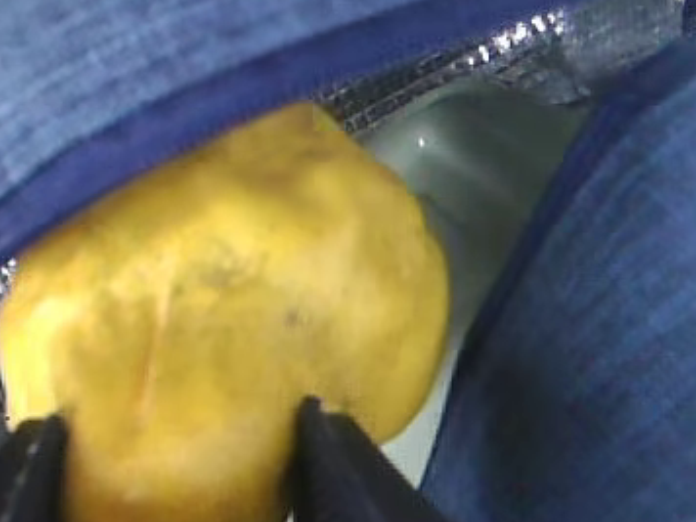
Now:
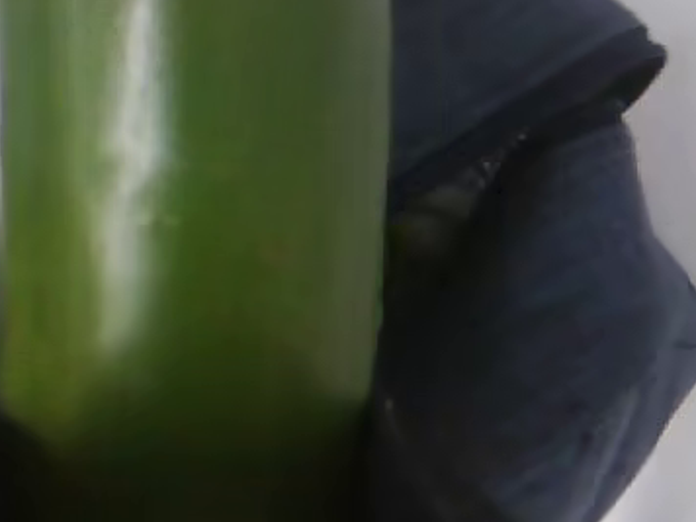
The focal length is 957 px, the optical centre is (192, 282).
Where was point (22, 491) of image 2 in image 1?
on the gripper
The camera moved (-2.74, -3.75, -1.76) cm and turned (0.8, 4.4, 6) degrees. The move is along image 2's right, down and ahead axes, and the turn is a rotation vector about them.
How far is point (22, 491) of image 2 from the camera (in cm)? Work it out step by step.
Same point in image 1: it moves with the camera, so can't triangulate
Depth ≈ 10.8 cm
